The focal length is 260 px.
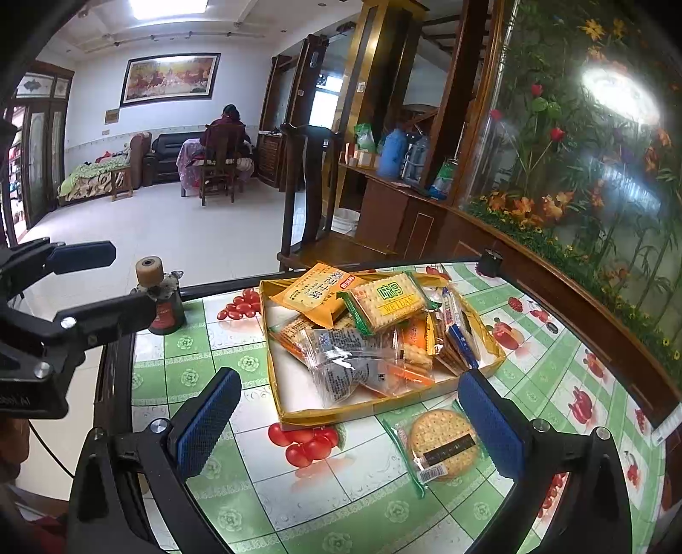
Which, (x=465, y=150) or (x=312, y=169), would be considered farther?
(x=465, y=150)

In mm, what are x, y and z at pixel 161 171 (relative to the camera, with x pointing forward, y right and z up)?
(3154, -3050, 1991)

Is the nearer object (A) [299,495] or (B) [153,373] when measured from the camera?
(A) [299,495]

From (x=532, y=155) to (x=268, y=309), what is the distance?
4.607 ft

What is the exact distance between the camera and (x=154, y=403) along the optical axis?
184 mm

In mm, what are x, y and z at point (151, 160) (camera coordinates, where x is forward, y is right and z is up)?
(2955, -3180, 2159)

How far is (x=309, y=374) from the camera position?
10.43 inches

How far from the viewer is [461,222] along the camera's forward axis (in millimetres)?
1345

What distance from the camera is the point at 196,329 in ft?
0.905

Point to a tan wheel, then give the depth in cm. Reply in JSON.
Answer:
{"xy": [149, 272], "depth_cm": 21.2}

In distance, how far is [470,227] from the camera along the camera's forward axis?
130.6 cm

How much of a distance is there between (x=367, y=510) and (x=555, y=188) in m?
1.400

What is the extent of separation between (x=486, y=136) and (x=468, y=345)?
1427mm

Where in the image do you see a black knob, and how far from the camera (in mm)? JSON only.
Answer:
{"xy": [490, 262], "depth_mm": 586}

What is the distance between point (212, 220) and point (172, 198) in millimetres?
1109

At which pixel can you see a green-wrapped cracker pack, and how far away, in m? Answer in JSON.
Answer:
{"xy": [385, 300], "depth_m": 0.255}

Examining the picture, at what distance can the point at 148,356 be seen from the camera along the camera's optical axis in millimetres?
223

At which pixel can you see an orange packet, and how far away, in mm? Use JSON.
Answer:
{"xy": [318, 293], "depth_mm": 289}

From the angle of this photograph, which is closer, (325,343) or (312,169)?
(325,343)

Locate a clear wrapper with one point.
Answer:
(441, 445)

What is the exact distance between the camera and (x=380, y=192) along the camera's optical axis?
1625 millimetres

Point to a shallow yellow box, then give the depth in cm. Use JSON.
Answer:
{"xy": [375, 409], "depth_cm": 22.6}

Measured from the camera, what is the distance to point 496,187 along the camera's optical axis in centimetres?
118.0
